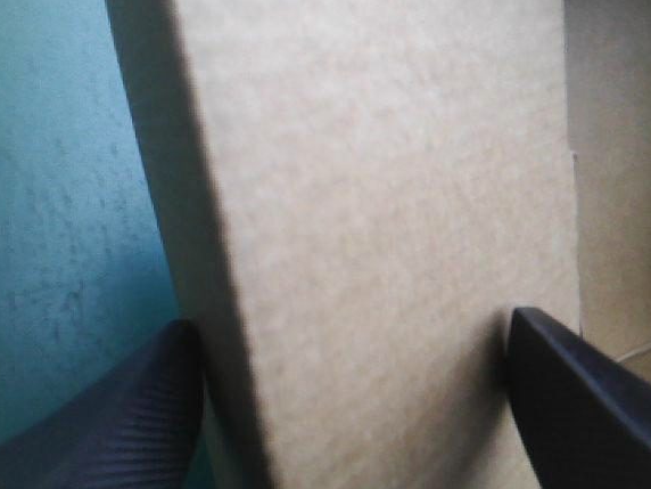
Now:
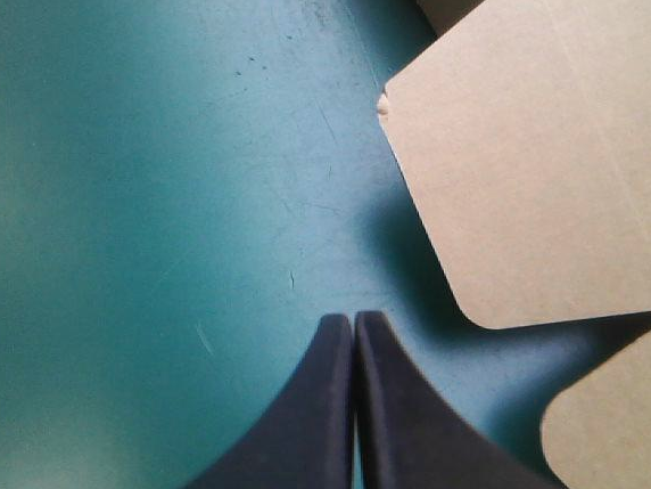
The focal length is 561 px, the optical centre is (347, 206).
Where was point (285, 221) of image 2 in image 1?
out of view
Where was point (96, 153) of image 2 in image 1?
out of view
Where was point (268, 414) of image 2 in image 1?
on the gripper
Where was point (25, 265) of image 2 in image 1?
out of view
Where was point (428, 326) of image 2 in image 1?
out of view
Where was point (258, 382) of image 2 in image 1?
out of view
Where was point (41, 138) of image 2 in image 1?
out of view
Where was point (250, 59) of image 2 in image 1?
out of view
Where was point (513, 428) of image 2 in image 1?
out of view
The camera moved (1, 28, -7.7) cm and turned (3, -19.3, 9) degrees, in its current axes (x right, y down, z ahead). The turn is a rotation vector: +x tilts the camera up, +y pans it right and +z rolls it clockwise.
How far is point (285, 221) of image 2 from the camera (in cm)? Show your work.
In image 1: out of view, so can't triangulate
Depth: about 32.2 cm
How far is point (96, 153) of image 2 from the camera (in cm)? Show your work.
In image 1: out of view, so can't triangulate
Depth: about 33.1 cm
